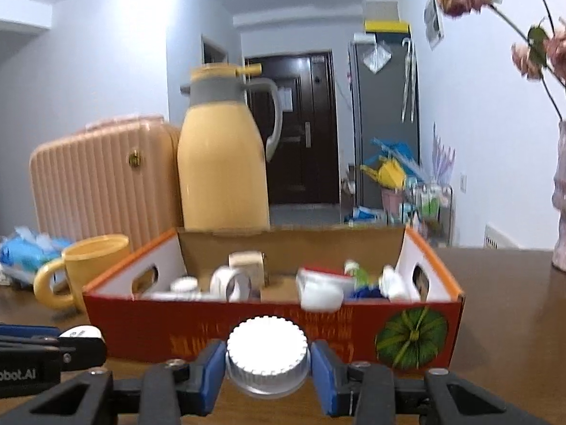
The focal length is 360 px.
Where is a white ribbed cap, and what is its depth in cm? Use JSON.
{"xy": [267, 356], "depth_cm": 13.8}
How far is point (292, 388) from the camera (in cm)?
13.7
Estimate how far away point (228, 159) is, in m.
0.500
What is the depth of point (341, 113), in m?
4.242
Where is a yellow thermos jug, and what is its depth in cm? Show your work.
Pixel: (224, 167)
Endpoints: (179, 142), (274, 153)
Apparent size = √((274 − 179)² + (153 − 142)²) = 96 px
True size ≈ 14.5 cm
Distance = focal length × true size ÷ apparent size = 360 × 14.5 ÷ 96 = 54.4 cm
